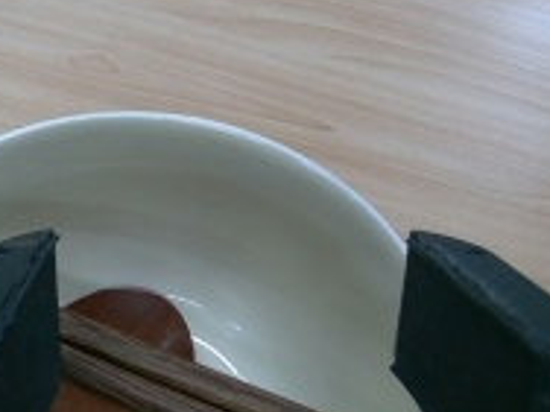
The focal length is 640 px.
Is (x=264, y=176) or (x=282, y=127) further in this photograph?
(x=282, y=127)

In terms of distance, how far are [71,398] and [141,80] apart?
168mm

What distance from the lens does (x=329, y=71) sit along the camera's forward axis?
0.288 m

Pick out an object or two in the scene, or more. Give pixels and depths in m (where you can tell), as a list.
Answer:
- brown wooden spoon [95, 404]
- cream ceramic bowl [261, 200]: 0.157 m

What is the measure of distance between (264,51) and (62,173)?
0.160 m

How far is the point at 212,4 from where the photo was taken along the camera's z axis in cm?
30.5

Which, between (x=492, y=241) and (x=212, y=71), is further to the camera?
(x=212, y=71)

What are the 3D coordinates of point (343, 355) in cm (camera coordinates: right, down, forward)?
(1.6, 3.5, 15.2)

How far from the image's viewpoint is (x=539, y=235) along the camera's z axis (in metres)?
0.249

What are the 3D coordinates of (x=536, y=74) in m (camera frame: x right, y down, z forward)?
(0.117, -0.060, 0.314)

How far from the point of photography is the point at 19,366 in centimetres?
7.1

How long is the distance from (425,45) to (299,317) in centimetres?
19.4

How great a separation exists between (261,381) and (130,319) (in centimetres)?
3.9

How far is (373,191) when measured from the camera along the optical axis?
247 mm

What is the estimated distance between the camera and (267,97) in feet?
0.885

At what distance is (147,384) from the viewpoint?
9.9cm

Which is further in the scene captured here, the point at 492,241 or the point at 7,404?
the point at 492,241

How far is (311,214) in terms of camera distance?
153mm
